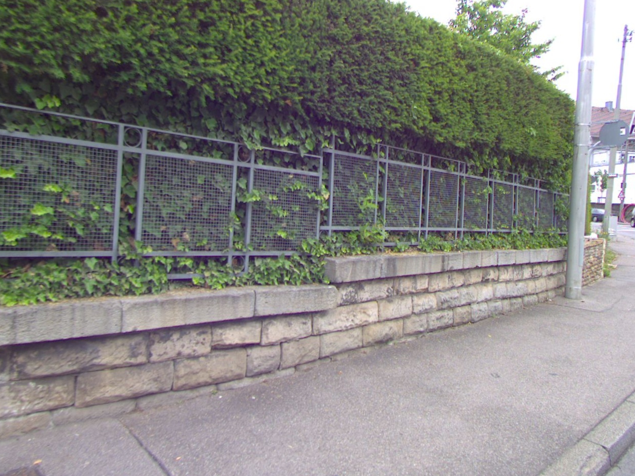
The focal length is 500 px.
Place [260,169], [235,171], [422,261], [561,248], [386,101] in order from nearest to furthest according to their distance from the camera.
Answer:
[235,171] → [260,169] → [386,101] → [422,261] → [561,248]

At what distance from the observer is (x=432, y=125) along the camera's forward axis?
529 centimetres

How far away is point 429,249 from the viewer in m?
5.42

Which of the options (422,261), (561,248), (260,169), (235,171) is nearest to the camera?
(235,171)

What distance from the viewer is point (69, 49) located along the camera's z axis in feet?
8.93

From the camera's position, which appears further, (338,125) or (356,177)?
(356,177)

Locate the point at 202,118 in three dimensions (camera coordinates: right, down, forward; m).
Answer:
(-0.82, -0.82, 3.53)

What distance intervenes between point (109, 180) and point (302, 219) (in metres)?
1.61

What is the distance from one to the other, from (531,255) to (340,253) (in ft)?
13.1

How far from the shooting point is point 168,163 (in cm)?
339

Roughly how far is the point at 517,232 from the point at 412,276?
9.53ft

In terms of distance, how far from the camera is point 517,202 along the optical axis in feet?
24.4

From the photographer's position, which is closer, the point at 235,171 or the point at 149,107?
the point at 149,107

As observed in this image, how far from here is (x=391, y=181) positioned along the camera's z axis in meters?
5.13

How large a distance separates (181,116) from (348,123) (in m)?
1.63

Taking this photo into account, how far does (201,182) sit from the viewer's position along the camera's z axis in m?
3.56

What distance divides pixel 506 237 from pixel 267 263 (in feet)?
14.1

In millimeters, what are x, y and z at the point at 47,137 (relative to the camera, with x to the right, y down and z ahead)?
(-1537, -548, 2768)

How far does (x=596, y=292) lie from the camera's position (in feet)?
28.7

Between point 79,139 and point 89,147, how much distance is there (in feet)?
0.56

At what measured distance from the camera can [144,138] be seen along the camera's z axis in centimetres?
335

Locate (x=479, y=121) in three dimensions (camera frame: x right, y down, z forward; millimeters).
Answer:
(1925, -1341, 6046)

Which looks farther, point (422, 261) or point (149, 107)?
point (422, 261)
